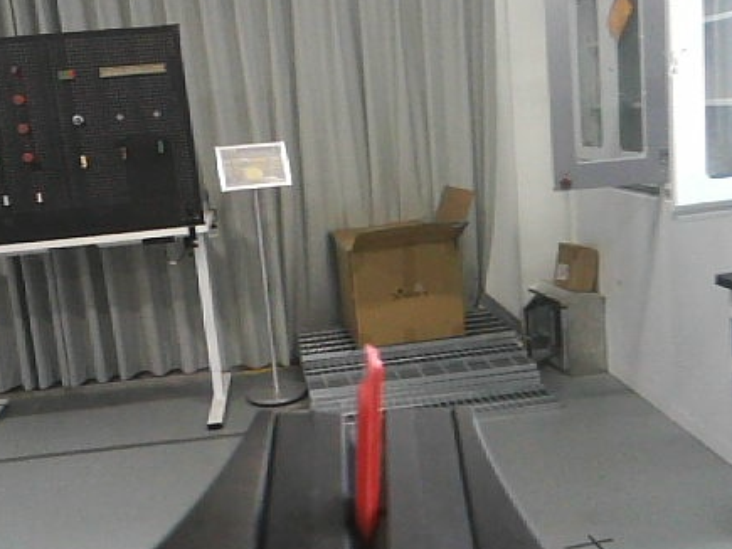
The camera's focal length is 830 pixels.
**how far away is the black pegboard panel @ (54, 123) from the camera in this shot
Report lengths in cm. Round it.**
Approximately 311 centimetres.

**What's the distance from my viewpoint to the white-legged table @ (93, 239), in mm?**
3194 millimetres, roughly.

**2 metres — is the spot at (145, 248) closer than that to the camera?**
No

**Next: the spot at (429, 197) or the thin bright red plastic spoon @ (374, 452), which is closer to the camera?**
The thin bright red plastic spoon @ (374, 452) is closest.

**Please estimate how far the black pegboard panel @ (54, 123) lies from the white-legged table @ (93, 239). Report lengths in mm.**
Best guess: 457 millimetres.

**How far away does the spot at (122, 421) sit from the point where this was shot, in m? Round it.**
Roughly 3.47 metres.

